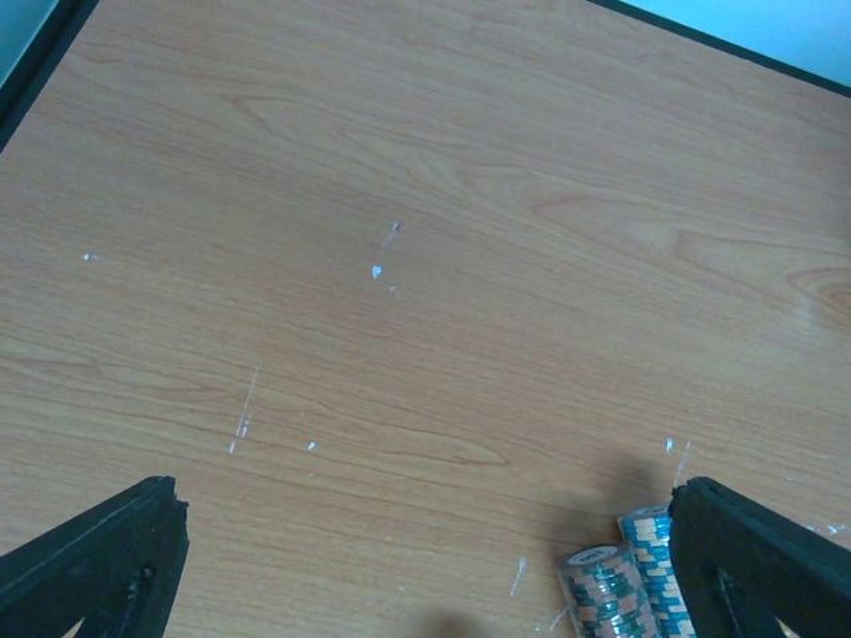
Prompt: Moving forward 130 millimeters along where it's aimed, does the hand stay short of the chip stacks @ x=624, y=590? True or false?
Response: false

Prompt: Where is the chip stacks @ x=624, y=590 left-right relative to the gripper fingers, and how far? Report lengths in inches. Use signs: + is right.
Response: 3.7

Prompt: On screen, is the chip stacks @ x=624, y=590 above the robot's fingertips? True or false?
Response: false

